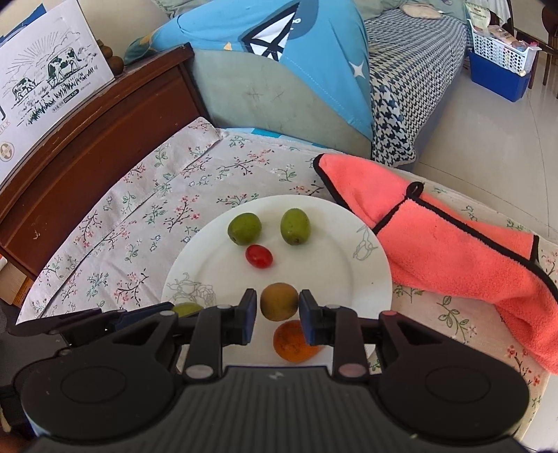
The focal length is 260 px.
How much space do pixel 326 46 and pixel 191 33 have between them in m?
0.244

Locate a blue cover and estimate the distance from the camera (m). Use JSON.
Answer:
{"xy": [325, 52], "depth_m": 0.239}

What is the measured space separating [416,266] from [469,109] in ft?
4.127

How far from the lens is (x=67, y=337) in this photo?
0.402 ft

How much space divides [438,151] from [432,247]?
0.805 meters

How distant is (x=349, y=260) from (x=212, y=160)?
0.280m

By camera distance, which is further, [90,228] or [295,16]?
[90,228]

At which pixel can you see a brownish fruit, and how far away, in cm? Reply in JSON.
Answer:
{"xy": [279, 301], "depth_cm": 13.5}

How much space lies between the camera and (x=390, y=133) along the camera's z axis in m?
0.387

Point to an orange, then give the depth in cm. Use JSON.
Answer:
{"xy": [293, 343], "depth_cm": 16.8}

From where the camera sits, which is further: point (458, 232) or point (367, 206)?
point (367, 206)

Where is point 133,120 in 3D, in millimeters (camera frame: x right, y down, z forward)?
(-238, -192, 356)

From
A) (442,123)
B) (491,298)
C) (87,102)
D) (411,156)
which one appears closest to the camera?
(491,298)

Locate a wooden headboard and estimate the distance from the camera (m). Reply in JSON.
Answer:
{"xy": [91, 139], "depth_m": 0.310}

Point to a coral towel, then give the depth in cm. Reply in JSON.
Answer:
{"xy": [453, 251], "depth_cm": 17.0}

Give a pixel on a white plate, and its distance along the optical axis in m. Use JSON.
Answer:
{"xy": [328, 268], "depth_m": 0.222}

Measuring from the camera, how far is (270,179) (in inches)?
12.97

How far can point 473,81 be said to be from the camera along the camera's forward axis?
40.67 inches

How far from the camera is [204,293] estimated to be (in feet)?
0.777

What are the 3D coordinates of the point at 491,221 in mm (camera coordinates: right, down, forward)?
(229, -14, 206)

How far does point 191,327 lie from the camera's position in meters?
0.087

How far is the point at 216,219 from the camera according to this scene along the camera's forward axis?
0.282 meters

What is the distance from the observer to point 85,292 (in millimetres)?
285
